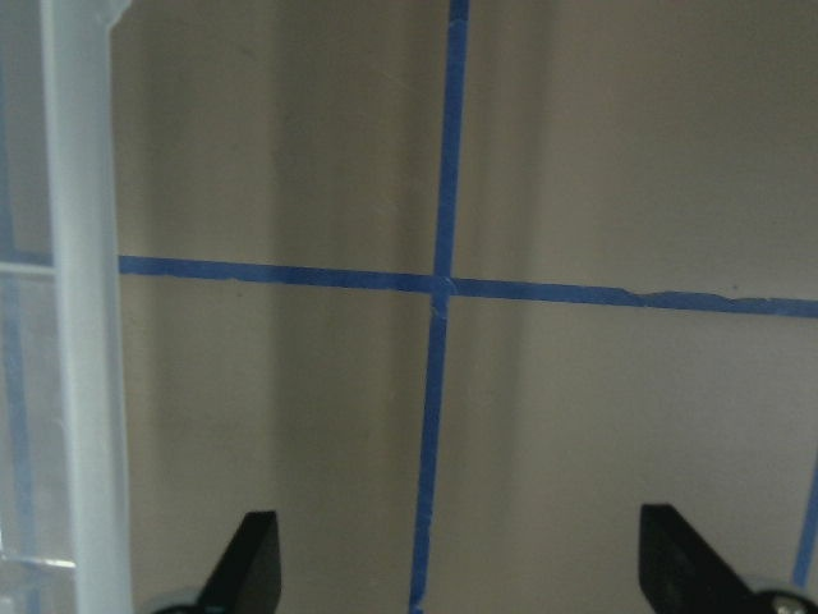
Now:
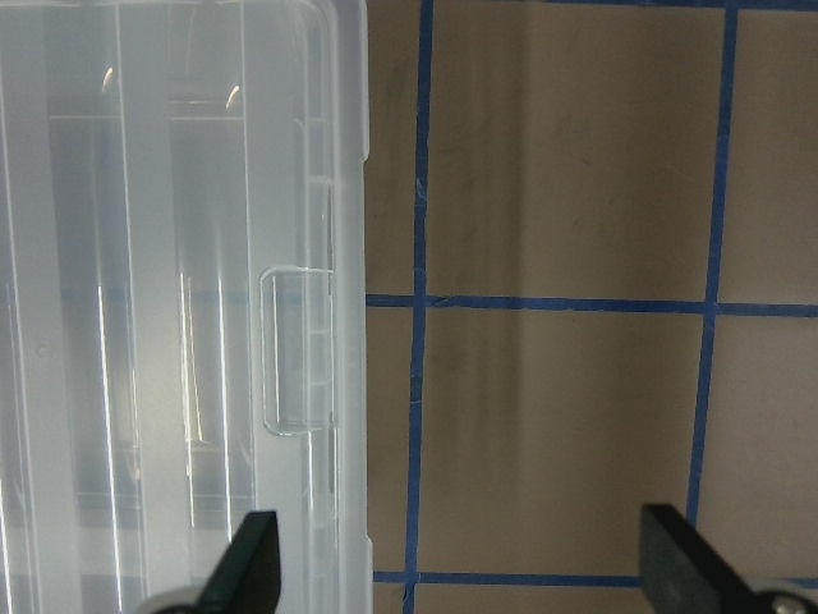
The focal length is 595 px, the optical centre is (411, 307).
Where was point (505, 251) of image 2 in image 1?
[130, 187]
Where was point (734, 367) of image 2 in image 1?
[475, 372]
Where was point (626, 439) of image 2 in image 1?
[322, 466]
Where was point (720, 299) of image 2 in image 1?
[454, 273]
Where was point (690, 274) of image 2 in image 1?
[410, 234]
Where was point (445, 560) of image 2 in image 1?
out of view
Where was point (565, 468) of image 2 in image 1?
[236, 503]
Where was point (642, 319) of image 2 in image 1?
[339, 297]
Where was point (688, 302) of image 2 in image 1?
[408, 275]
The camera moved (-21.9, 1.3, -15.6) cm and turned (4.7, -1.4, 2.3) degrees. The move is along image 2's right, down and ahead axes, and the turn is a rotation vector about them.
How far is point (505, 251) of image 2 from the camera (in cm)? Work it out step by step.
Match in image 1: (130, 187)
Lens distortion: small
Without the rotation = (130, 187) rotated by (-4.7, 1.4, -2.3) degrees = (147, 249)
Disparity in x = 147 - 505 = -358 px
Pixels from centre = 147 - 411 = -264 px
Depth = (focal length * move right - pixels from centre * move ahead) / disparity = (595 * (-21.9) - (-264) * (-15.6)) / (-358) = (-13030.5 - 4118.4) / (-358) = -17148.9 / (-358) = 47.9 cm
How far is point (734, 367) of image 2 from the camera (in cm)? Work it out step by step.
Match in image 1: (475, 372)
Lens distortion: small
Without the rotation = (475, 372) rotated by (-4.7, 1.4, -2.3) degrees = (494, 419)
Disparity in x = 494 - 734 = -240 px
Pixels from centre = 494 - 411 = 83 px
Depth = (focal length * move right - pixels from centre * move ahead) / disparity = (595 * (-21.9) - 83 * (-15.6)) / (-240) = (-13030.5 - (-1294.8)) / (-240) = -11735.7 / (-240) = 48.9 cm
